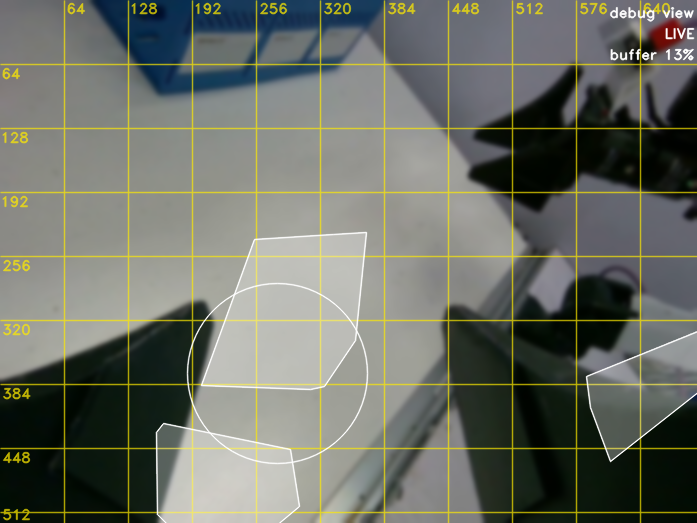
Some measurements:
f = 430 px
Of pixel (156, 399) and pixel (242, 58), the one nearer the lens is pixel (156, 399).
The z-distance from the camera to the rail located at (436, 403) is 47 centimeters.
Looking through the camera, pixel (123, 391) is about 9 centimeters away.
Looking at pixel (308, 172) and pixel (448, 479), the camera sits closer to pixel (448, 479).
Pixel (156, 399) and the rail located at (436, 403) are 41 centimeters apart.
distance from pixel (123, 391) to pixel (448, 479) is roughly 41 centimeters
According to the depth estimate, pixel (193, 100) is 46 centimeters from the camera.
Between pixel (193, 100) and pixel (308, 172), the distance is 15 centimeters.
